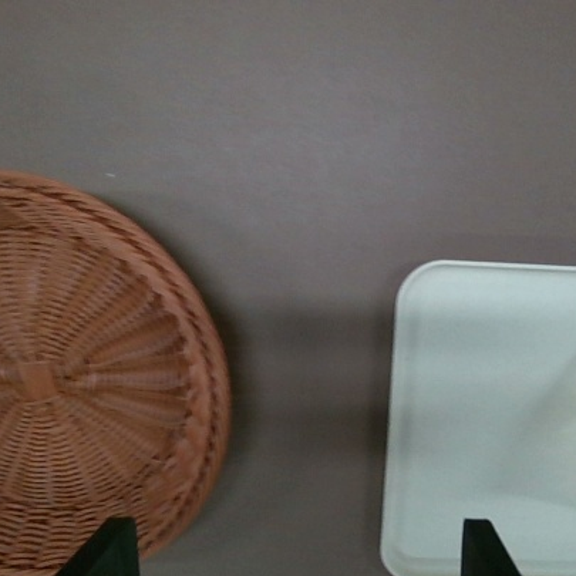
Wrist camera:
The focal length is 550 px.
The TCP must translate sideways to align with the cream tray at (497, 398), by 13 cm to the right.
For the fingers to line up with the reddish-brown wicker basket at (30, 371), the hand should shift 22 cm to the left.
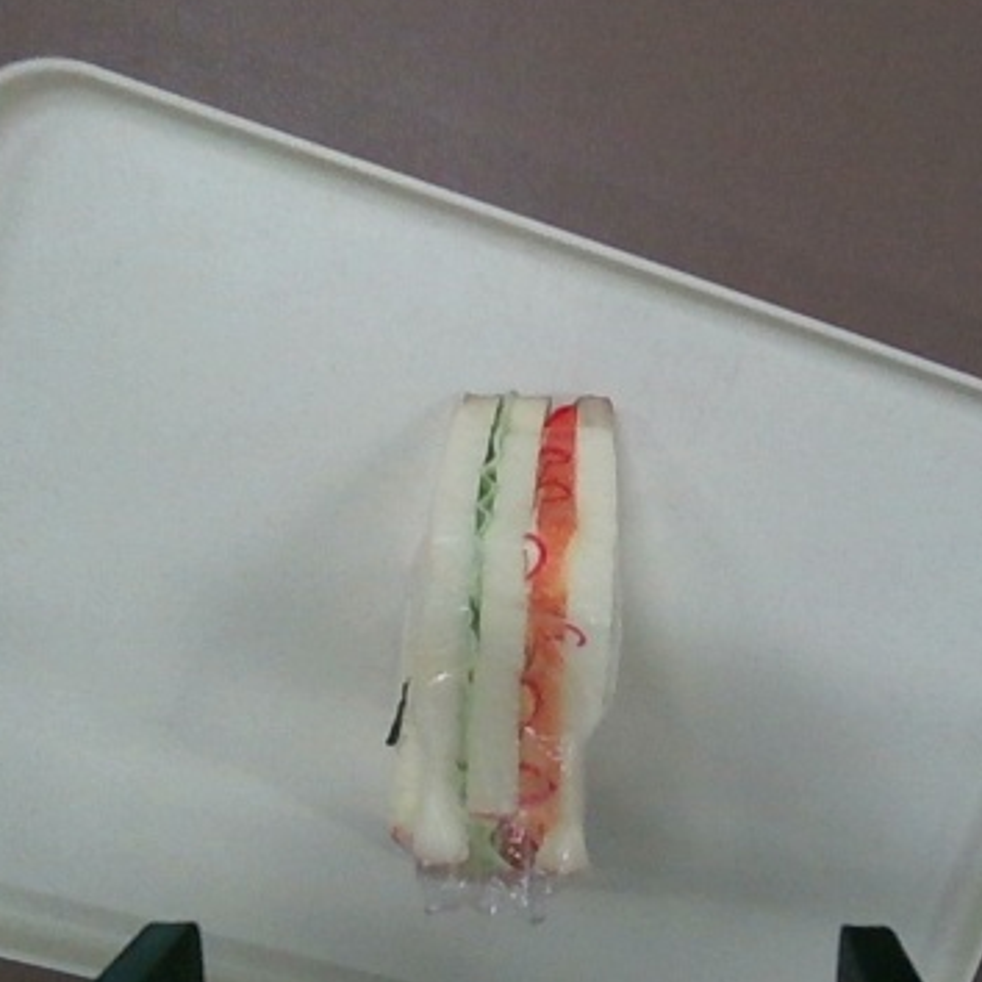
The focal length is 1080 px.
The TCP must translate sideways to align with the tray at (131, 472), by 13 cm to the left.
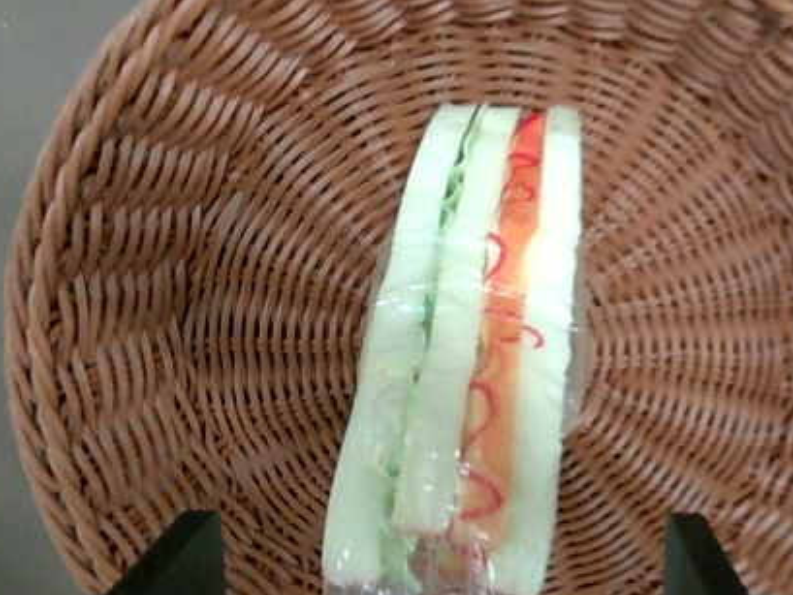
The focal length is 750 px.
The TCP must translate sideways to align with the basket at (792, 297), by 11 cm to the right.
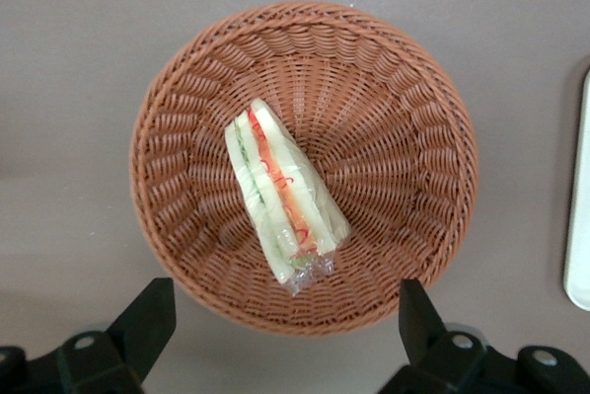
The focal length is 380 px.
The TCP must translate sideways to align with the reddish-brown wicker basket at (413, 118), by 10 cm to the right.
